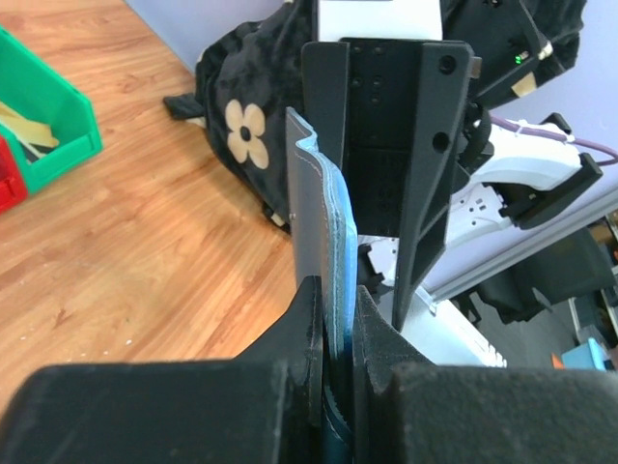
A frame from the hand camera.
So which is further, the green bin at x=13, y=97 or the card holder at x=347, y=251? The green bin is farther.
